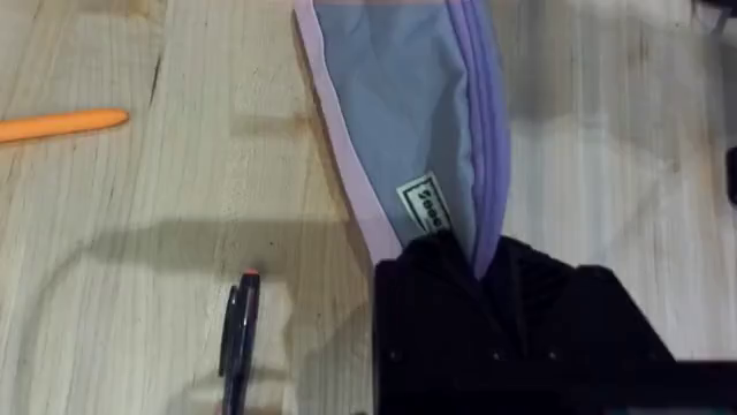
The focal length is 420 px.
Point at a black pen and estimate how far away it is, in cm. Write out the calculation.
Pixel: (240, 345)
Edges: (222, 339), (253, 343)
Span in pixels = sqrt((253 - 222)^2 + (343 - 339)^2) = 31 px
True span: about 1.6 cm
Distance = focal length * true span / span in pixels = 420 * 1.6 / 31 = 21.7 cm
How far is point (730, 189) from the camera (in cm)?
31.8
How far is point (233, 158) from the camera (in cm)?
24.2
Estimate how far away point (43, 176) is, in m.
0.220
